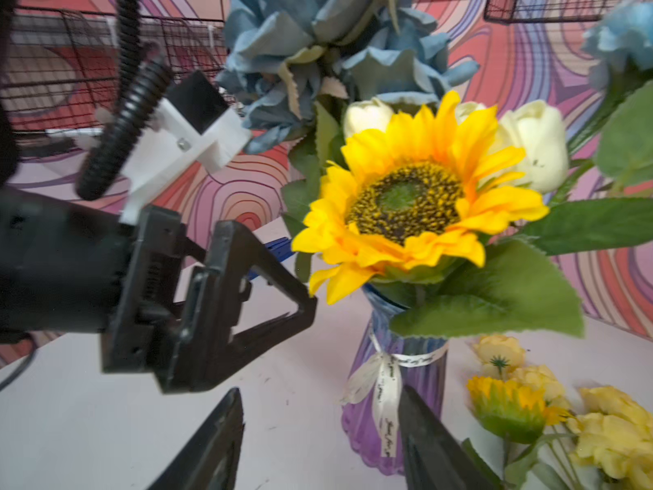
- I need to know if the spot at pixel (563, 61) is closer than 90 centimeters to the camera.
- Yes
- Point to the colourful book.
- Not in view
- Point to the vase.
- (361, 437)
- Point to a pale ribbon.
- (385, 402)
